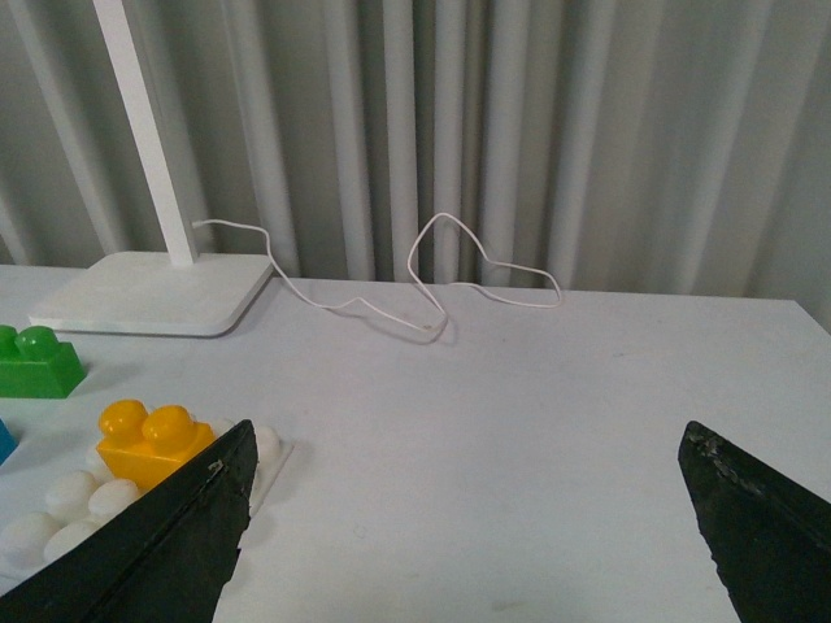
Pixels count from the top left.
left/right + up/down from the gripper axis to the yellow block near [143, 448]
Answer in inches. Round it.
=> Left 7 in, down 6 in.
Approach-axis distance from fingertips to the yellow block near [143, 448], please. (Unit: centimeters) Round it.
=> 14 cm.
